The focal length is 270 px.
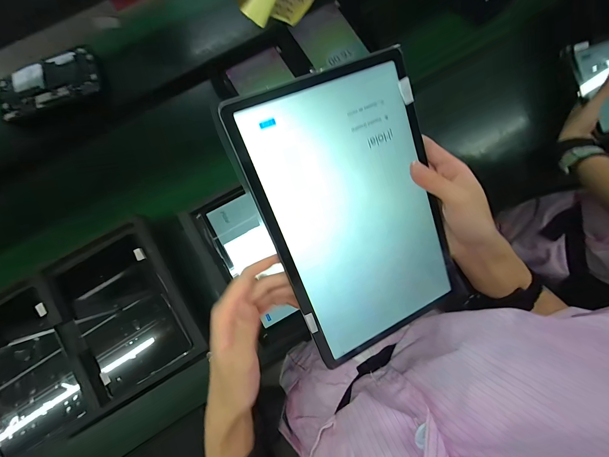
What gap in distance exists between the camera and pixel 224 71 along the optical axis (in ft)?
2.381

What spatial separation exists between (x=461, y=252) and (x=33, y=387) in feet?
2.420

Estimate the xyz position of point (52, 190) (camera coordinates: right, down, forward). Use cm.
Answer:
(-51.4, -7.7, 55.9)

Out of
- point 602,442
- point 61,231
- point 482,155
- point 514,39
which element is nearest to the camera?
point 602,442

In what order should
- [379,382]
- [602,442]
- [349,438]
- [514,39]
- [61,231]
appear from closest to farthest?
1. [602,442]
2. [349,438]
3. [379,382]
4. [61,231]
5. [514,39]

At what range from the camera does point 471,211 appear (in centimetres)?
25.0

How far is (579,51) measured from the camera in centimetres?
50.3

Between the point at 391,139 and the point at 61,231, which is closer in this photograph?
the point at 391,139

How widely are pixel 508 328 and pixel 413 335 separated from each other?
0.099 m

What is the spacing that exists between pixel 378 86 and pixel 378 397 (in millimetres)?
293

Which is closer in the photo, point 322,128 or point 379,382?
point 322,128

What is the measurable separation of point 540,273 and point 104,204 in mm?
966

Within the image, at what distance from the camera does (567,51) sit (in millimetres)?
512

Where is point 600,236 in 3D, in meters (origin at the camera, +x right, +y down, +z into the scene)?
(0.478, 0.012, 0.443)

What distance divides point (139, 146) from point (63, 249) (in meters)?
0.280

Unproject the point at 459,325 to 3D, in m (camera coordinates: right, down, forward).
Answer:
(0.150, 0.094, 0.265)

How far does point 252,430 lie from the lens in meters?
0.266

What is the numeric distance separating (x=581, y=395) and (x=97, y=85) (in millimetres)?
1023

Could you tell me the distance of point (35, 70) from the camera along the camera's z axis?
2.398 feet

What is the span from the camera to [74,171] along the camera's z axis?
1.948ft

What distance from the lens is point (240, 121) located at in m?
0.207

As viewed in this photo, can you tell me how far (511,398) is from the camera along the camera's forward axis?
197 millimetres
